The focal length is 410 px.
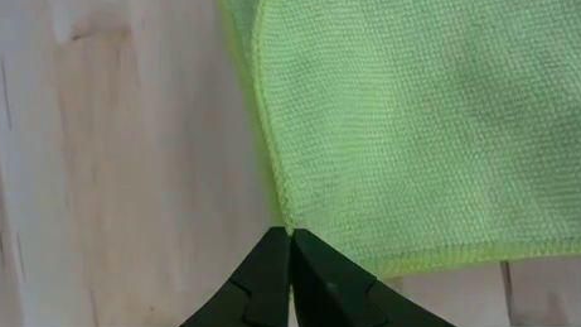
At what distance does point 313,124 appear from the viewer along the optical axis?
5.68 inches

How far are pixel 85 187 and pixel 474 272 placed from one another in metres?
0.168

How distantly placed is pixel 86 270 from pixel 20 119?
82 mm

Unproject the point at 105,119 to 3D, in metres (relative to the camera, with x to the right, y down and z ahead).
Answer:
(-0.085, -0.020, 0.183)

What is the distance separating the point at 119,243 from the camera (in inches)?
7.18

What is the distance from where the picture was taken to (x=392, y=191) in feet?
0.470

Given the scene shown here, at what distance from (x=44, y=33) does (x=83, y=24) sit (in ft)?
0.076

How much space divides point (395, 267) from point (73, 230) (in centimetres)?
14.7

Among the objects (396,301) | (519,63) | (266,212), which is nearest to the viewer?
(396,301)

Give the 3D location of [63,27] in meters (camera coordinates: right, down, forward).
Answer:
(-0.107, -0.064, 0.187)

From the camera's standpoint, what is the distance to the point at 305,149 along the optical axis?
14.3cm

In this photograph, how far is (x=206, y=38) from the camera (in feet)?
0.559

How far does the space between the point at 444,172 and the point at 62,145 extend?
168 millimetres

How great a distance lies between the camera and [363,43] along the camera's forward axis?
0.483ft

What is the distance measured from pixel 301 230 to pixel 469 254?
2.67 inches

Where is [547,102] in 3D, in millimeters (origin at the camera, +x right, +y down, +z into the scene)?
(81, -19, 135)

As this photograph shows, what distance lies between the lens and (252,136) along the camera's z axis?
0.545 feet

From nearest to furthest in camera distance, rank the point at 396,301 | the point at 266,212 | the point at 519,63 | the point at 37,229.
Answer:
the point at 396,301 → the point at 519,63 → the point at 266,212 → the point at 37,229

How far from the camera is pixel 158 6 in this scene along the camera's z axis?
0.575 ft

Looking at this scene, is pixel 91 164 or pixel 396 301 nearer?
pixel 396 301

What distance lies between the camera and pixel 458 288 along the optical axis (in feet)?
0.488

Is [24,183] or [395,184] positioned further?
[24,183]
